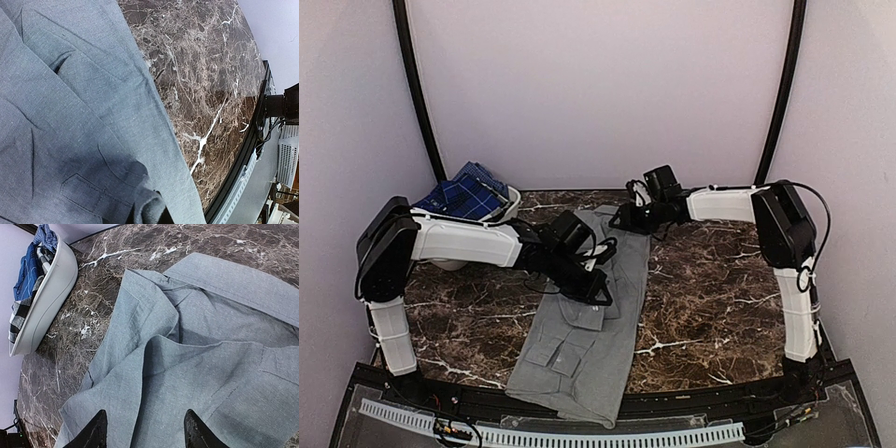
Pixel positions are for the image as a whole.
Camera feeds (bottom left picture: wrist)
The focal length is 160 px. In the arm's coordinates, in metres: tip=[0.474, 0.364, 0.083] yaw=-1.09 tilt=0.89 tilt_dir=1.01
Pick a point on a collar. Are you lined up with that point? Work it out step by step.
Collar: pixel (233, 280)
Going straight down, the gripper lands at: (180, 405)
Gap right in the picture ≈ 0.068 m
Gap up in the picture ≈ 0.112 m
Picture right, in the arm's axes = (cos(yaw), sin(yaw)) = (cos(-1.09), sin(-1.09)) = (0.462, -0.887)
Picture up, in the arm's axes = (-sin(yaw), cos(yaw)) = (0.887, 0.462)
Move = gap right × picture right + gap up × picture up = 0.068 × (0.462, -0.887) + 0.112 × (0.887, 0.462) = (0.131, -0.009) m
Target = tip + move = (0.474, 0.364) + (0.131, -0.009) = (0.605, 0.355) m
Distance to move = √(0.131² + (-0.009)²) = 0.131 m
Lined up (within 0.02 m)? 0.131 ≥ 0.02, so no
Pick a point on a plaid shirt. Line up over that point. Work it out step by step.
Plaid shirt: pixel (28, 275)
Going straight down, the gripper lands at: (180, 405)
Gap right in the picture ≈ -0.336 m
Gap up in the picture ≈ 0.266 m
Picture right, in the arm's axes = (cos(yaw), sin(yaw)) = (cos(-1.09), sin(-1.09)) = (0.462, -0.887)
Picture up, in the arm's axes = (-sin(yaw), cos(yaw)) = (0.887, 0.462)
Move = gap right × picture right + gap up × picture up = -0.336 × (0.462, -0.887) + 0.266 × (0.887, 0.462) = (0.081, 0.421) m
Target = tip + move = (0.474, 0.364) + (0.081, 0.421) = (0.555, 0.785) m
Distance to move = √(0.081² + 0.421²) = 0.429 m
Lined up already (within 0.02 m)? 0.429 ≥ 0.02, so no
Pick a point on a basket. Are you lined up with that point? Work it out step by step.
Basket: pixel (51, 294)
Going straight down, the gripper lands at: (180, 405)
Gap right in the picture ≈ -0.253 m
Gap up in the picture ≈ 0.195 m
Picture right, in the arm's axes = (cos(yaw), sin(yaw)) = (cos(-1.09), sin(-1.09)) = (0.462, -0.887)
Picture up, in the arm's axes = (-sin(yaw), cos(yaw)) = (0.887, 0.462)
Move = gap right × picture right + gap up × picture up = -0.253 × (0.462, -0.887) + 0.195 × (0.887, 0.462) = (0.056, 0.315) m
Target = tip + move = (0.474, 0.364) + (0.056, 0.315) = (0.530, 0.679) m
Distance to move = √(0.056² + 0.315²) = 0.320 m
Lined up (within 0.02 m)? 0.320 ≥ 0.02, so no
